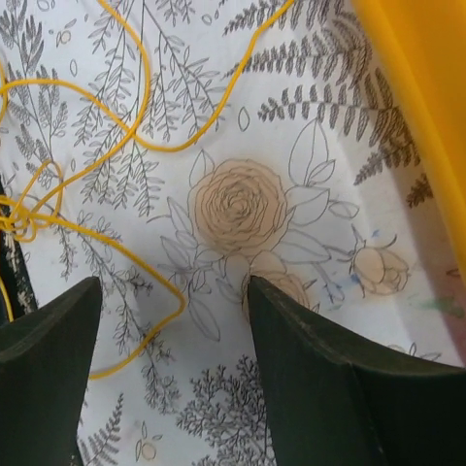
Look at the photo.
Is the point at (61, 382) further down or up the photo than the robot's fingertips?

down

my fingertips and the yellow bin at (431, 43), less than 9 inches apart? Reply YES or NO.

YES

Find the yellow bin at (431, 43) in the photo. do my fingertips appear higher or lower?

lower

